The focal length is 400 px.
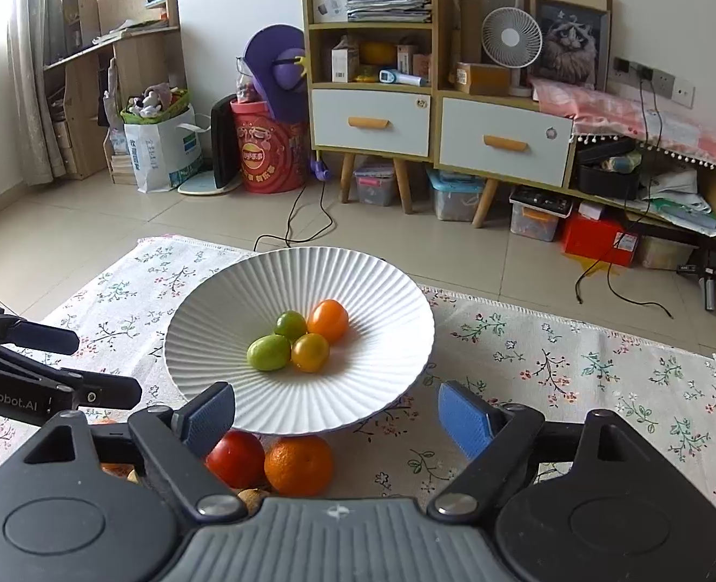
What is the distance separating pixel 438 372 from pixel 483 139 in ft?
2.843

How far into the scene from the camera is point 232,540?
0.151 ft

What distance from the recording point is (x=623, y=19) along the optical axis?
808mm

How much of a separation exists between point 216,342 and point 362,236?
2.843ft

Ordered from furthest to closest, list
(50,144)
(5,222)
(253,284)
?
1. (50,144)
2. (5,222)
3. (253,284)

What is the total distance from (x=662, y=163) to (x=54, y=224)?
2.197m

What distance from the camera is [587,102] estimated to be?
84.7 centimetres

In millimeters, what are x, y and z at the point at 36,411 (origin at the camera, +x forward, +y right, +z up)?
(119, -130, -49)

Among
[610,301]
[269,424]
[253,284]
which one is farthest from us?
[610,301]

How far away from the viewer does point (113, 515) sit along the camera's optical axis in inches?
1.78

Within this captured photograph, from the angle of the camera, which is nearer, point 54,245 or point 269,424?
point 269,424

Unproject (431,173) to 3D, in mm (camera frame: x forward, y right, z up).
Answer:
(1185, 228, 357)

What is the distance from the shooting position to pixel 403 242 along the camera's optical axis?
3.676 ft

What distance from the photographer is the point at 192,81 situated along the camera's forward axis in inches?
58.70

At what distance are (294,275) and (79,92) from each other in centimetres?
207.6

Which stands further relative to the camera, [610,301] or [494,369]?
[610,301]

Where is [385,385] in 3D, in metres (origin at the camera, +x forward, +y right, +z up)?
(0.262, 0.019, -0.063)

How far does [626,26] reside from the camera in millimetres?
817

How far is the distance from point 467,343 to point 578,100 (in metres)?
0.887

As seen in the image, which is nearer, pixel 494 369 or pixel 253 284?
pixel 494 369

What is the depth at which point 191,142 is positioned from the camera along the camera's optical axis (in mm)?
1479

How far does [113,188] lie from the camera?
158.8cm

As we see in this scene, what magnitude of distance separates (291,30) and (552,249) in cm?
107.9
